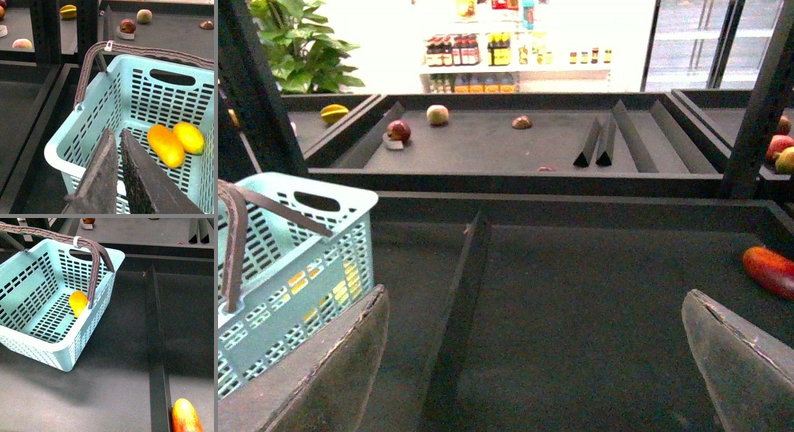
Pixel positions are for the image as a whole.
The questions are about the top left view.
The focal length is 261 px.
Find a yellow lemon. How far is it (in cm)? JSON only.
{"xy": [188, 138], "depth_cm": 60.3}
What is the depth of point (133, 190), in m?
0.08
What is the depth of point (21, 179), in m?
0.51
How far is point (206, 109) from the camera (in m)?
0.62
